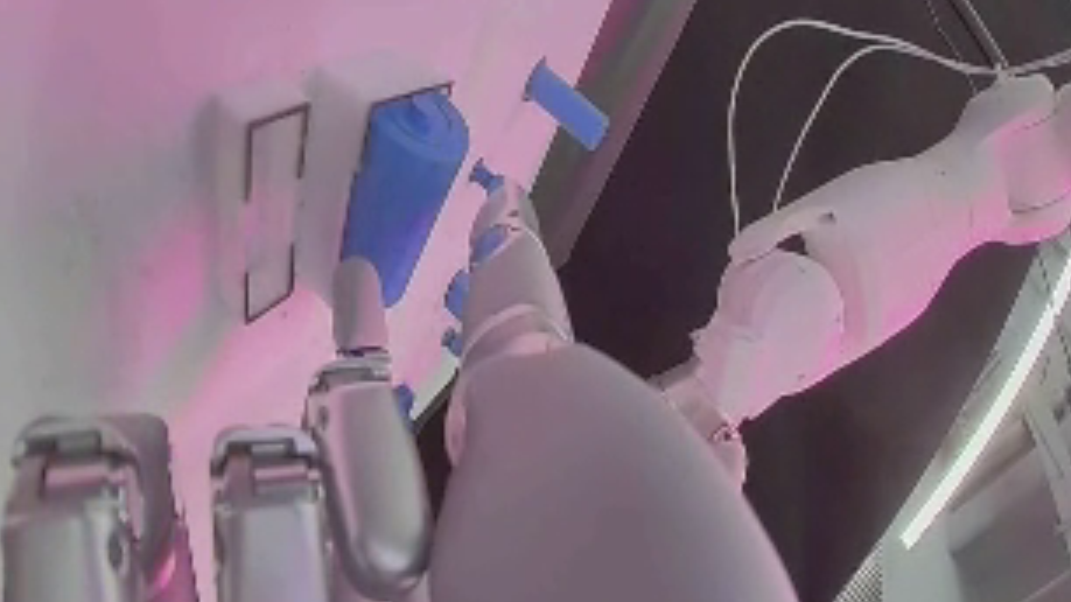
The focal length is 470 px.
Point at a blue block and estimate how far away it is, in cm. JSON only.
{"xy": [418, 145], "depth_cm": 12.1}
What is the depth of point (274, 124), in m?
0.096
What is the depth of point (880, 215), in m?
0.261
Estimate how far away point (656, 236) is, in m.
0.694
